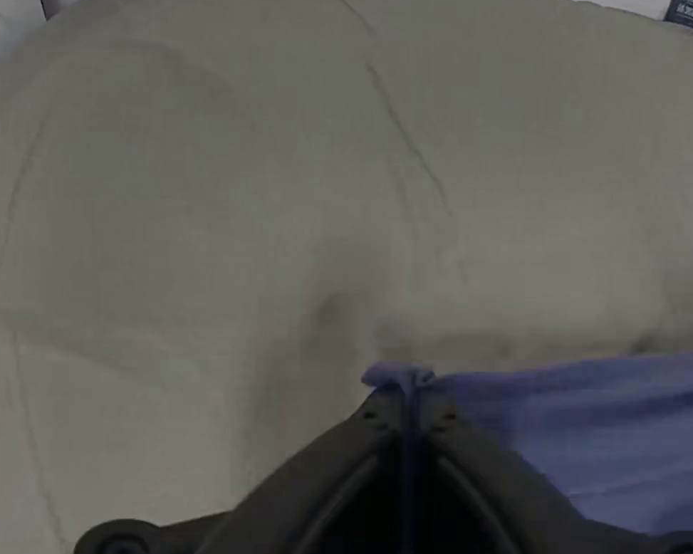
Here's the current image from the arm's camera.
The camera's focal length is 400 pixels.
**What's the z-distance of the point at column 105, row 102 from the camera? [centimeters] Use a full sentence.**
The camera sees the point at column 105, row 102 at a depth of 42.9 cm.

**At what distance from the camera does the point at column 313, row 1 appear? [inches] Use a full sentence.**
In camera coordinates, the point at column 313, row 1 has a depth of 24.2 in.

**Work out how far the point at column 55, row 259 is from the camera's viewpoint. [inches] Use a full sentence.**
The depth of the point at column 55, row 259 is 11.9 in.

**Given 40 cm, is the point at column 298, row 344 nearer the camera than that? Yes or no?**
Yes.

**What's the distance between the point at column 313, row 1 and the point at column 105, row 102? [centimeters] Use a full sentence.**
As the crow flies, the point at column 313, row 1 to the point at column 105, row 102 is 41.6 cm.

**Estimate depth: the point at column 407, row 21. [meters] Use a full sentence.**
The camera sees the point at column 407, row 21 at a depth of 0.550 m.

